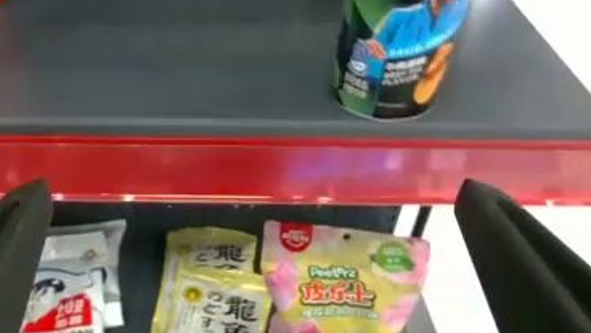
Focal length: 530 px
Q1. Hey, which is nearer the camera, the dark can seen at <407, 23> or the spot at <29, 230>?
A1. The spot at <29, 230>.

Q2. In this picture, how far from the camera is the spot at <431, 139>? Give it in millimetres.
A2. About 329 millimetres.

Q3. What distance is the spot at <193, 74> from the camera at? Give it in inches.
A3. About 14.2 inches.

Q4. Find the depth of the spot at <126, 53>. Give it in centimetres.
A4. About 37.8 centimetres.

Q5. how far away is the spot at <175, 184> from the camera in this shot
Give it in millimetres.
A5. About 317 millimetres.

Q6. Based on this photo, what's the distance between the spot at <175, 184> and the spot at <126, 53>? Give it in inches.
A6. About 4.8 inches.

